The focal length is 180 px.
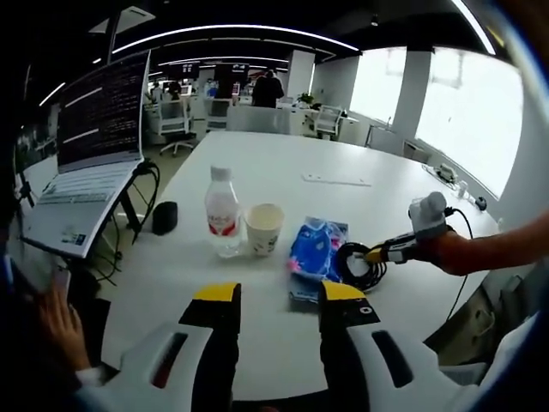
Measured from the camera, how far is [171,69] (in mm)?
2265

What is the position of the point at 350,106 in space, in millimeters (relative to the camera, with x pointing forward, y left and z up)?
(3978, -1840, 2538)

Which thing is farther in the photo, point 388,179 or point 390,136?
point 390,136

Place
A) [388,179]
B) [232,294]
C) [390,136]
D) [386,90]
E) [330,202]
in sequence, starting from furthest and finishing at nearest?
1. [386,90]
2. [390,136]
3. [388,179]
4. [330,202]
5. [232,294]

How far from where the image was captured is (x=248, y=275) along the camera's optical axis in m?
0.29

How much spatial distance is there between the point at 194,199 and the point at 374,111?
4.14 m

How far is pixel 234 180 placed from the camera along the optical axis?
54.8 centimetres

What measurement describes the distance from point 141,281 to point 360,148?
4.477 feet

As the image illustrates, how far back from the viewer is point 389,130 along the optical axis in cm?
279.8

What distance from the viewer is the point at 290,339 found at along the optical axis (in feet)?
0.69

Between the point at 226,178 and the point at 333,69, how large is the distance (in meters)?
6.25

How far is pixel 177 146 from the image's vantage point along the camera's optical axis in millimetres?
2613

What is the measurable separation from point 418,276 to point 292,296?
31.5 centimetres

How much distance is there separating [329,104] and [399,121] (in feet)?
9.63

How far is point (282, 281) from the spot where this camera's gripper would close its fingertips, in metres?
0.19

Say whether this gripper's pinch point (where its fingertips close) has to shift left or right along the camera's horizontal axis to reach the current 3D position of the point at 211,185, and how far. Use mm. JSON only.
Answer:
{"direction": "left", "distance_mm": 94}

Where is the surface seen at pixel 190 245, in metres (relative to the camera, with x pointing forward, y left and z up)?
(0.321, 0.178, -0.082)

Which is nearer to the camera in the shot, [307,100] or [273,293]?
[273,293]

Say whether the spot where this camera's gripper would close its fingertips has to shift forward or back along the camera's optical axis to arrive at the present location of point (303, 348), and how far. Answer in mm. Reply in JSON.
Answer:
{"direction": "forward", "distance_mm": 73}

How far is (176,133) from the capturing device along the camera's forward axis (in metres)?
2.23

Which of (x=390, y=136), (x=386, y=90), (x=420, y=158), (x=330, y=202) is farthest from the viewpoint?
(x=386, y=90)

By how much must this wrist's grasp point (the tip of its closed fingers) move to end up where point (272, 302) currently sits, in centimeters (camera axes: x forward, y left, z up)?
(13.3, 0.9, -10.5)

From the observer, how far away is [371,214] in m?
0.50

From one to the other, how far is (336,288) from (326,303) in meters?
0.02

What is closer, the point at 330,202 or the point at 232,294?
the point at 232,294

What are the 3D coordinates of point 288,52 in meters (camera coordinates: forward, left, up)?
(4.696, -0.309, 5.300)

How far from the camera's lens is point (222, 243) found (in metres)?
0.29
